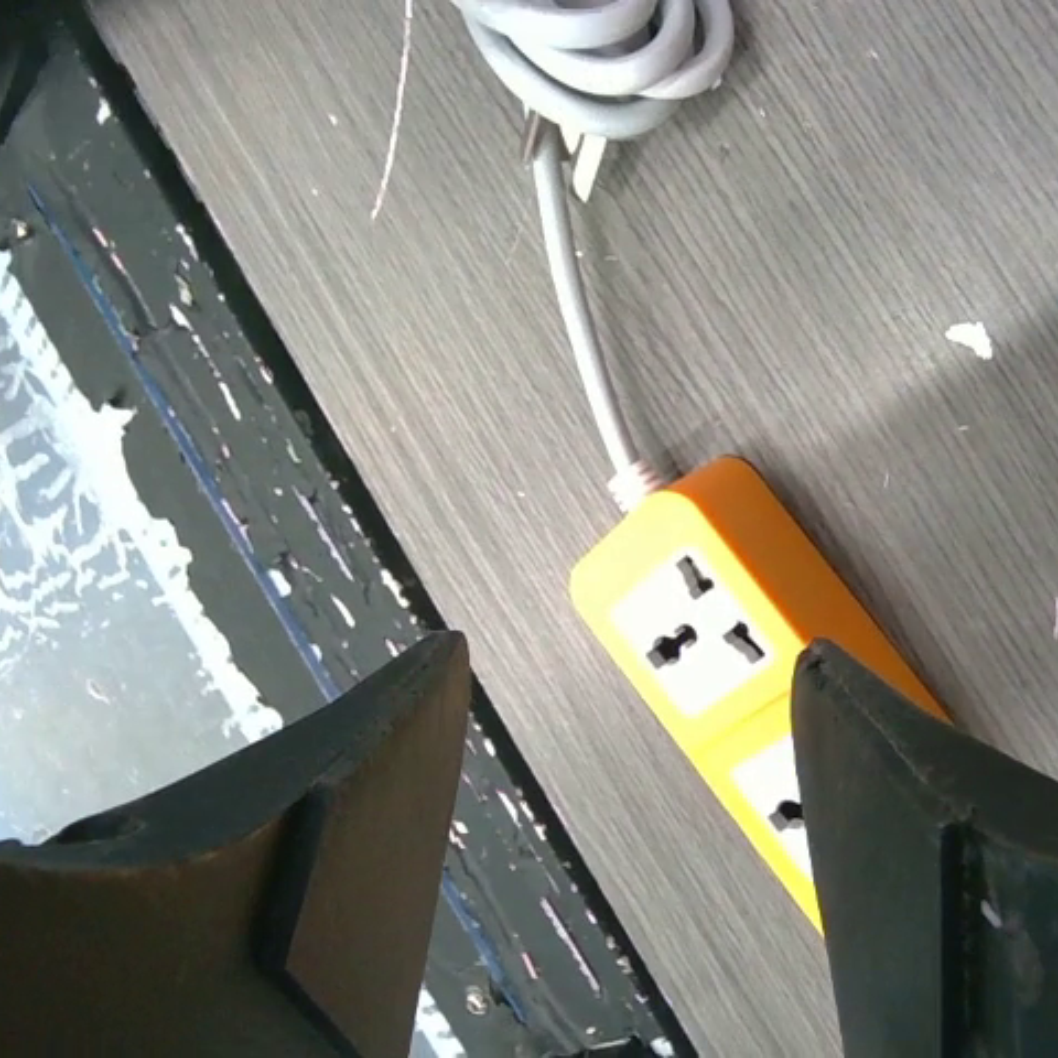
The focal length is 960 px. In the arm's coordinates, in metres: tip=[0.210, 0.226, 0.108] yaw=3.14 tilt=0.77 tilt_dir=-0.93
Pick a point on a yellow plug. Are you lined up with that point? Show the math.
Yellow plug: pixel (710, 594)
Going straight down, the gripper lands at: (837, 516)
Offset right in the image ≈ -0.020 m
Offset up in the image ≈ -0.014 m
Image right, in the arm's axes = (cos(yaw), sin(yaw)) = (cos(3.14), sin(3.14)) = (-1.000, 0.002)
Image up, in the arm's axes = (-sin(yaw), cos(yaw)) = (-0.002, -1.000)
Move = offset right × image right + offset up × image up = -0.020 × (-1.000, 0.002) + (-0.014) × (-0.002, -1.000) = (0.020, 0.014) m
Goal = tip + move = (0.210, 0.226) + (0.020, 0.014) = (0.230, 0.240) m
Length of the move = √(0.020² + 0.014²) = 0.024 m
Lined up (within 0.02 m)? 0.024 ≥ 0.02, so no
